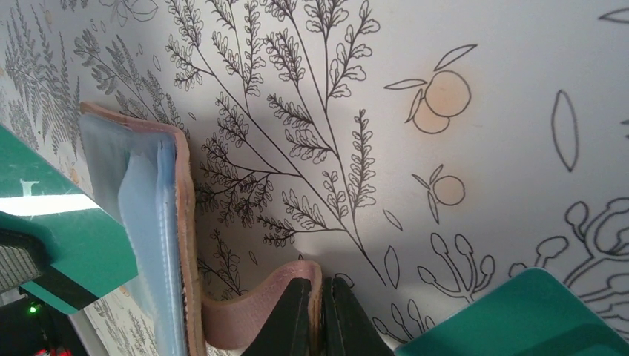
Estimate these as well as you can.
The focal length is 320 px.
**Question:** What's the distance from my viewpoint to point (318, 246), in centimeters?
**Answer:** 9.7 cm

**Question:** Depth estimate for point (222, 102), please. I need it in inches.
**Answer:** 4.3 in

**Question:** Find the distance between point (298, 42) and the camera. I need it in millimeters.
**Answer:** 84 mm

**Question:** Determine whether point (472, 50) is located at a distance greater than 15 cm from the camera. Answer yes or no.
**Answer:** no

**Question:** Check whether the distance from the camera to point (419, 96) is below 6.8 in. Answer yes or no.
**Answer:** yes

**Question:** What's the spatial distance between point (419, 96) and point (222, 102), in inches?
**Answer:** 2.7 in

